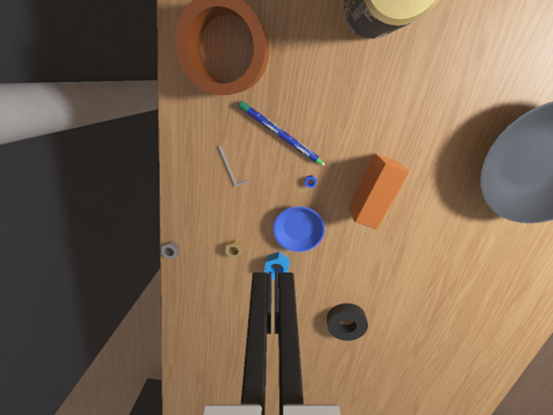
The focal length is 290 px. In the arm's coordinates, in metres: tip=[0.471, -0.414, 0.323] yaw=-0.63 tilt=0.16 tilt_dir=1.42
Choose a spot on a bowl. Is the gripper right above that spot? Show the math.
Bowl: pixel (299, 229)
Where the gripper would land: (288, 156)
Gap right in the picture ≈ 0.022 m
Gap up in the picture ≈ -0.117 m
Picture right, in the arm's axes = (cos(yaw), sin(yaw)) = (cos(-0.63), sin(-0.63)) = (0.808, -0.589)
Picture up, in the arm's axes = (-sin(yaw), cos(yaw)) = (0.589, 0.808)
Move = gap right × picture right + gap up × picture up = 0.022 × (0.808, -0.589) + (-0.117) × (0.589, 0.808) = (-0.051, -0.107) m
Target = tip + move = (0.471, -0.414) + (-0.051, -0.107) = (0.420, -0.521) m
Distance to move = √((-0.051)² + (-0.107)²) = 0.119 m
Lined up (within 0.02 m)? 0.119 ≥ 0.02, so no
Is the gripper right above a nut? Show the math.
Nut: pixel (310, 185)
Where the gripper would land: (288, 156)
Gap right in the picture ≈ 0.035 m
Gap up in the picture ≈ -0.041 m
Picture right, in the arm's axes = (cos(yaw), sin(yaw)) = (cos(-0.63), sin(-0.63)) = (0.808, -0.589)
Picture up, in the arm's axes = (-sin(yaw), cos(yaw)) = (0.589, 0.808)
Move = gap right × picture right + gap up × picture up = 0.035 × (0.808, -0.589) + (-0.041) × (0.589, 0.808) = (0.004, -0.054) m
Target = tip + move = (0.471, -0.414) + (0.004, -0.054) = (0.475, -0.468) m
Distance to move = √(0.004² + (-0.054)²) = 0.054 m
Lined up (within 0.02 m)? 0.054 ≥ 0.02, so no
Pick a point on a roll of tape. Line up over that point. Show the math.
Roll of tape: pixel (192, 41)
Where the gripper would land: (288, 156)
Gap right in the picture ≈ -0.116 m
Gap up in the picture ≈ 0.141 m
Picture right, in the arm's axes = (cos(yaw), sin(yaw)) = (cos(-0.63), sin(-0.63)) = (0.808, -0.589)
Picture up, in the arm's axes = (-sin(yaw), cos(yaw)) = (0.589, 0.808)
Move = gap right × picture right + gap up × picture up = -0.116 × (0.808, -0.589) + 0.141 × (0.589, 0.808) = (-0.011, 0.182) m
Target = tip + move = (0.471, -0.414) + (-0.011, 0.182) = (0.460, -0.232) m
Distance to move = √((-0.011)² + 0.182²) = 0.182 m
Lined up already (within 0.02 m)? 0.182 ≥ 0.02, so no
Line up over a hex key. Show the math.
Hex key: pixel (229, 169)
Where the gripper would land: (288, 156)
Gap right in the picture ≈ -0.085 m
Gap up in the picture ≈ -0.022 m
Picture right, in the arm's axes = (cos(yaw), sin(yaw)) = (cos(-0.63), sin(-0.63)) = (0.808, -0.589)
Picture up, in the arm's axes = (-sin(yaw), cos(yaw)) = (0.589, 0.808)
Move = gap right × picture right + gap up × picture up = -0.085 × (0.808, -0.589) + (-0.022) × (0.589, 0.808) = (-0.082, 0.032) m
Target = tip + move = (0.471, -0.414) + (-0.082, 0.032) = (0.389, -0.382) m
Distance to move = √((-0.082)² + 0.032²) = 0.088 m
Lined up already (within 0.02 m)? 0.088 ≥ 0.02, so no
